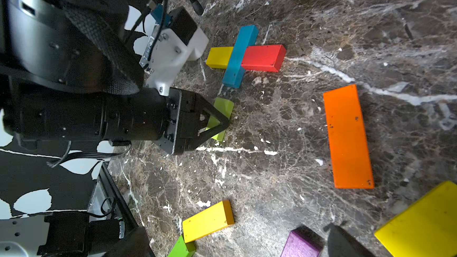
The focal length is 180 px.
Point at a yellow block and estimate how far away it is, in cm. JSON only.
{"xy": [214, 218], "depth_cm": 24.0}
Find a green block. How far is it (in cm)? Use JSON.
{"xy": [182, 251], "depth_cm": 26.6}
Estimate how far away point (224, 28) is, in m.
0.339
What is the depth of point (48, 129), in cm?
13.4
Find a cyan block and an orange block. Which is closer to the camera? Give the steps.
Cyan block: at (248, 34), depth ≈ 27.4 cm
Orange block: at (345, 120), depth ≈ 16.6 cm
Compare the depths: 16.6 < 27.4
Closer to the camera: orange block
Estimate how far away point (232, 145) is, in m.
0.266
